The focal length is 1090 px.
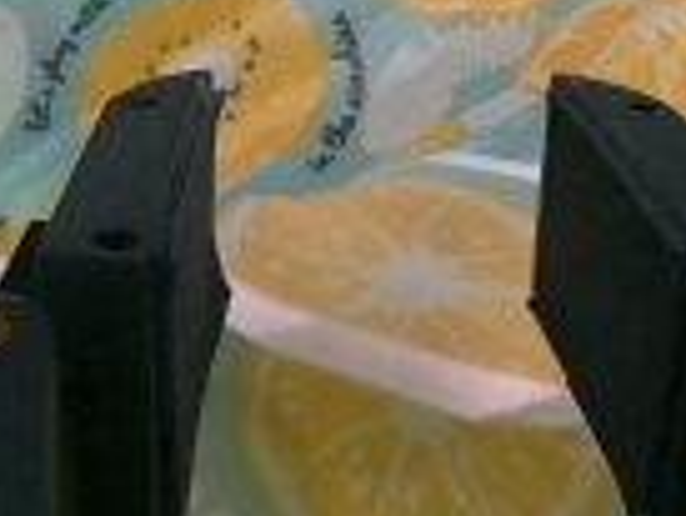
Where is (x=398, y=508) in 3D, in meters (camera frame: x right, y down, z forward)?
(0.007, 0.033, 0.150)

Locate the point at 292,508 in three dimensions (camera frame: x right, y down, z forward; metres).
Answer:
(-0.007, 0.034, 0.151)

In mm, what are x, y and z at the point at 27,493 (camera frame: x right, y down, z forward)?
(-18, 13, 62)

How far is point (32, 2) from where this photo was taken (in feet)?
0.75

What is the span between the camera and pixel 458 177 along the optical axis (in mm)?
159

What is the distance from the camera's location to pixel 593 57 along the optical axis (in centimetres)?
18.7

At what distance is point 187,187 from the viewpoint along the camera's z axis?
0.09 m

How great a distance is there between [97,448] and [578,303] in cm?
4.6

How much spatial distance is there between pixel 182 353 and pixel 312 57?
0.13 metres

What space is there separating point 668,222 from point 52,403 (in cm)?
4.7

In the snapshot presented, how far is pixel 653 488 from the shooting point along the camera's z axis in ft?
0.29

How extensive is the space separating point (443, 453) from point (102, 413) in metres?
0.08

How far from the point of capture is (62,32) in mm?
223

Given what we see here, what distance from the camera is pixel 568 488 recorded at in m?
0.15

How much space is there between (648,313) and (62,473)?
0.05 metres

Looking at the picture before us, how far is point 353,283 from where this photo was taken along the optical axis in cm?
15.1

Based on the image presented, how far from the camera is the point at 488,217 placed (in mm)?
156
